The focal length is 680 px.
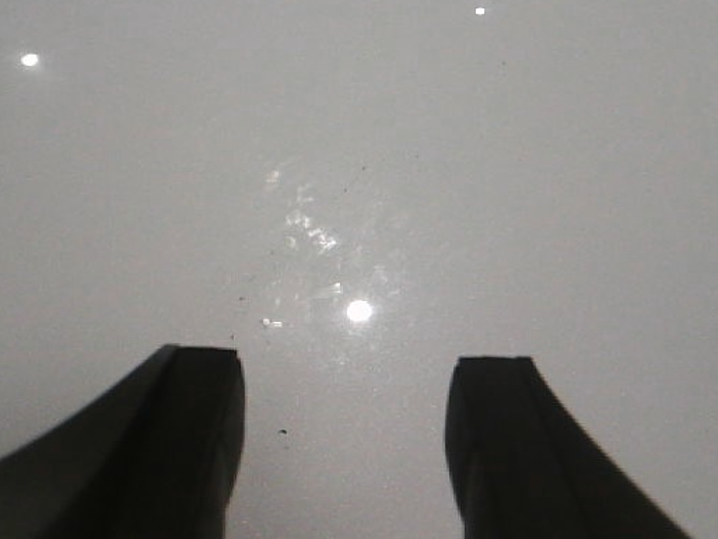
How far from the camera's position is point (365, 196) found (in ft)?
1.182

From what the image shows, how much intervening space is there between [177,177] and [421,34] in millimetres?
181

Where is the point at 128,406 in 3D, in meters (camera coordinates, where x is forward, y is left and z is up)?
(0.093, 0.031, -0.018)

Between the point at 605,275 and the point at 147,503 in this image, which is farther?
the point at 605,275

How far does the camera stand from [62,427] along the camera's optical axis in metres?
0.087

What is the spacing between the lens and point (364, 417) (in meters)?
0.291

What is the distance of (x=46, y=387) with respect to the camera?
0.313m

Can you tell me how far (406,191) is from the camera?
1.183 ft

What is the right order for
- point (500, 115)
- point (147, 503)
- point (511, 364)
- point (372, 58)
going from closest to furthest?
point (147, 503) → point (511, 364) → point (500, 115) → point (372, 58)

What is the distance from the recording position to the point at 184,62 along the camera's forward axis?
439 mm

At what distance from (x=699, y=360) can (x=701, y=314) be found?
2.4 centimetres

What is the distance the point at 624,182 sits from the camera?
1.155 feet

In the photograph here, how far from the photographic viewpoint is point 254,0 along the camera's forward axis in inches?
18.61

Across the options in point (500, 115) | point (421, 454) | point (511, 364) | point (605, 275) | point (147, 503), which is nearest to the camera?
point (147, 503)

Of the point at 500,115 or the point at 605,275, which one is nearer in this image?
the point at 605,275

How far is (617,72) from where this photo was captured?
40.0 centimetres

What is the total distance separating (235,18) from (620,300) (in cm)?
31.1

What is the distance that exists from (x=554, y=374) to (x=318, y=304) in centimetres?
11.0

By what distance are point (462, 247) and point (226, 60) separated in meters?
0.209

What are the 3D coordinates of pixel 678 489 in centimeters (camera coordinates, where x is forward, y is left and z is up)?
(26.5, -12.0, -8.2)

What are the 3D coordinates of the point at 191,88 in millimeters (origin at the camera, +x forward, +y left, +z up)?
(424, 105, 113)

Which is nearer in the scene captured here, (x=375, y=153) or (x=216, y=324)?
(x=216, y=324)
